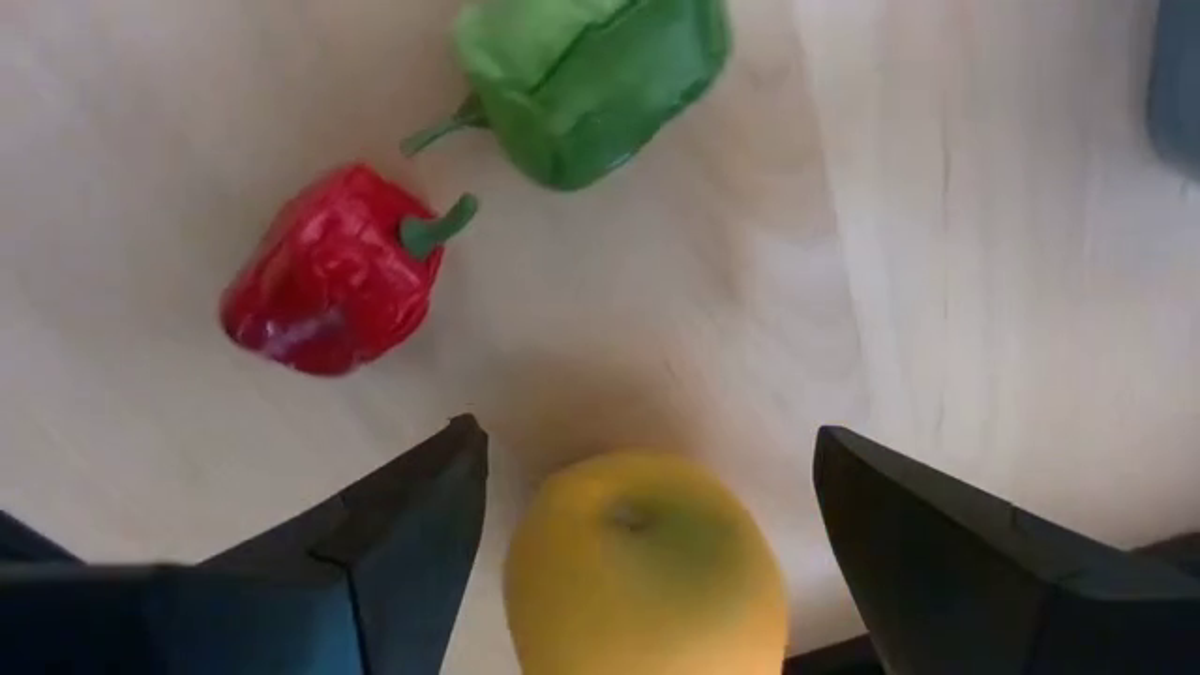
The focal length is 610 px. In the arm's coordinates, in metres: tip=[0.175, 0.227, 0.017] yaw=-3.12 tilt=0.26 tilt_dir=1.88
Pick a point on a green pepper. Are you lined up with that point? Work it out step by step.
Green pepper: at (591, 68)
Going straight down, the gripper lands at: (649, 378)
Gap right in the image ≈ -0.012 m
Gap up in the image ≈ 0.062 m
Image right, in the arm's axes = (cos(yaw), sin(yaw)) = (cos(-3.12), sin(-3.12)) = (-1.000, -0.022)
Image up, in the arm's axes = (-sin(yaw), cos(yaw)) = (0.022, -1.000)
Move = gap right × image right + gap up × image up = -0.012 × (-1.000, -0.022) + 0.062 × (0.022, -1.000) = (0.013, -0.062) m
Target = tip + move = (0.175, 0.227) + (0.013, -0.062) = (0.188, 0.165) m
Length of the move = √(0.013² + (-0.062)²) = 0.063 m
Lined up (within 0.02 m)? 0.063 ≥ 0.02, so no
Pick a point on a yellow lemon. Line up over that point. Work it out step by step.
Yellow lemon: at (645, 574)
Going straight down, the gripper lands at: (649, 378)
Gap right in the image ≈ -0.004 m
Gap up in the image ≈ -0.017 m
Image right, in the arm's axes = (cos(yaw), sin(yaw)) = (cos(-3.12), sin(-3.12)) = (-1.000, -0.022)
Image up, in the arm's axes = (-sin(yaw), cos(yaw)) = (0.022, -1.000)
Move = gap right × image right + gap up × image up = -0.004 × (-1.000, -0.022) + (-0.017) × (0.022, -1.000) = (0.004, 0.017) m
Target = tip + move = (0.175, 0.227) + (0.004, 0.017) = (0.179, 0.244) m
Length of the move = √(0.004² + 0.017²) = 0.017 m
Already lined up (within 0.02 m)? 0.017 < 0.02, so yes
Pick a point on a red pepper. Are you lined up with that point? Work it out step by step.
Red pepper: at (336, 272)
Going straight down, the gripper lands at: (649, 378)
Gap right in the image ≈ -0.046 m
Gap up in the image ≈ 0.038 m
Image right, in the arm's axes = (cos(yaw), sin(yaw)) = (cos(-3.12), sin(-3.12)) = (-1.000, -0.022)
Image up, in the arm's axes = (-sin(yaw), cos(yaw)) = (0.022, -1.000)
Move = gap right × image right + gap up × image up = -0.046 × (-1.000, -0.022) + 0.038 × (0.022, -1.000) = (0.047, -0.037) m
Target = tip + move = (0.175, 0.227) + (0.047, -0.037) = (0.222, 0.190) m
Length of the move = √(0.047² + (-0.037)²) = 0.060 m
Lined up (within 0.02 m)? 0.060 ≥ 0.02, so no
